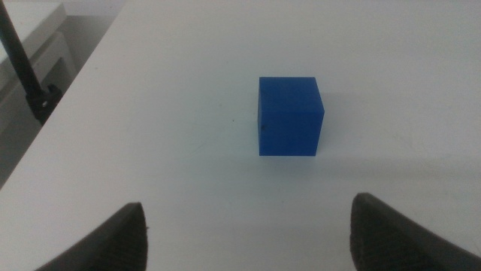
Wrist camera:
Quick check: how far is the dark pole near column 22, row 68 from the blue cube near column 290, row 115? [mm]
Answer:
Approximately 361 mm.
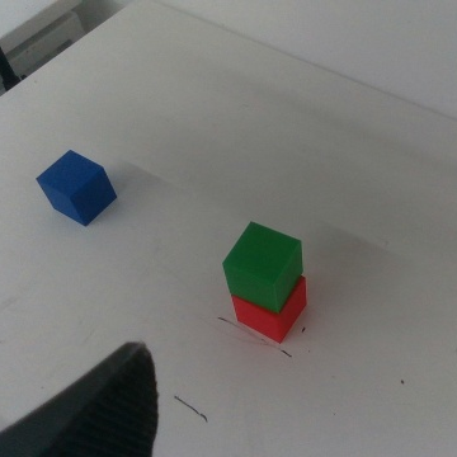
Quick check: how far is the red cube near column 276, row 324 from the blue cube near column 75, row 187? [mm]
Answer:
Approximately 261 mm.
